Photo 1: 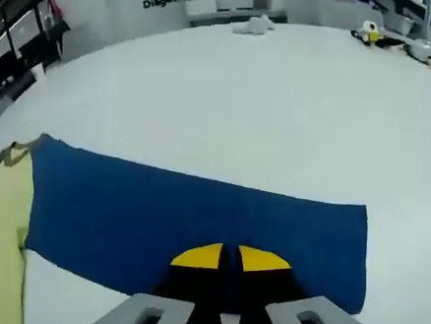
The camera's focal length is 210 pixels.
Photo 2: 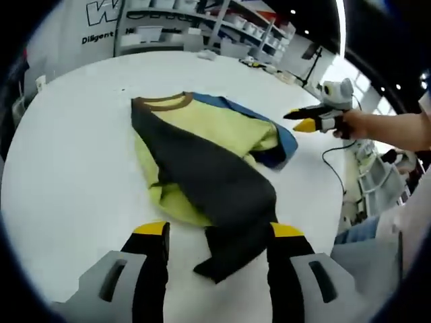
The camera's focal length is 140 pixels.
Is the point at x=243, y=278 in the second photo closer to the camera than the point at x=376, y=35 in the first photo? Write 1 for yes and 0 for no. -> 1
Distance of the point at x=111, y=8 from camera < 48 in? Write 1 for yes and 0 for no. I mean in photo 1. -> 0
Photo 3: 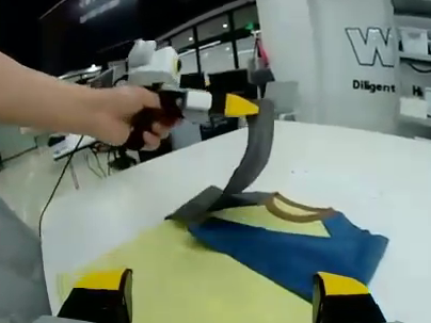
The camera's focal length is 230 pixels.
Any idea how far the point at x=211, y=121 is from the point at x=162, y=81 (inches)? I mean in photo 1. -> 7.0 in.
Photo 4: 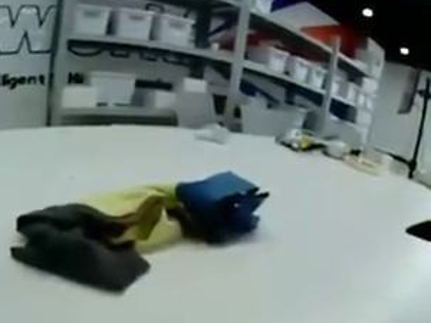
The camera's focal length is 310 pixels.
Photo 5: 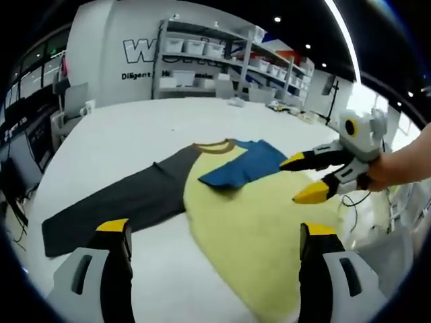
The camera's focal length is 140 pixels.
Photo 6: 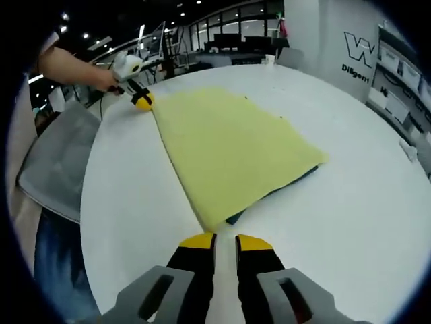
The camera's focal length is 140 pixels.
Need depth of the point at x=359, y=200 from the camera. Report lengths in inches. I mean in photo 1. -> 5.8 in.
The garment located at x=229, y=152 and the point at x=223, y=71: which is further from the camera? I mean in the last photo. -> The point at x=223, y=71.
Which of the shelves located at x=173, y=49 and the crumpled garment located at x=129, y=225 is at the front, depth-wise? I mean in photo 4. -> The crumpled garment.
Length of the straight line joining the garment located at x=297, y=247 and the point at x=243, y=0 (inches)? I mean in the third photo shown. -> 154.3 in.
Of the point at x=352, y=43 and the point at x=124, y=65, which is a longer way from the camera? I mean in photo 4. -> The point at x=352, y=43.
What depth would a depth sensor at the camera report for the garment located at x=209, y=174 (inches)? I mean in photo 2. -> 6.2 in.
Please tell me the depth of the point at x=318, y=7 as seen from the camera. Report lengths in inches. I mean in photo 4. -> 161.4 in.
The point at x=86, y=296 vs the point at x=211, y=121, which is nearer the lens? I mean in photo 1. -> The point at x=86, y=296.
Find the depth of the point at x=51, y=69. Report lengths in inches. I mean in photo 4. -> 92.0 in.
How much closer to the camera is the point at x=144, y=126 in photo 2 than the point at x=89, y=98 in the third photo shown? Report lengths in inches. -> 1.6 in.
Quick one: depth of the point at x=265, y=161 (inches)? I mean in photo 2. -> 9.9 in.
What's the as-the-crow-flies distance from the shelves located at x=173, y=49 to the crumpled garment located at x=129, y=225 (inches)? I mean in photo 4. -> 86.5 in.
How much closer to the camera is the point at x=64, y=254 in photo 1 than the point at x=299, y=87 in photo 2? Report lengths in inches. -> 50.9 in.
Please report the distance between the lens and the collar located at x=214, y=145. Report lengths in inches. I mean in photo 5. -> 16.9 in.
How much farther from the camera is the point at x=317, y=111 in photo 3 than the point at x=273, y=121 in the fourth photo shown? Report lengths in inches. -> 25.6 in.
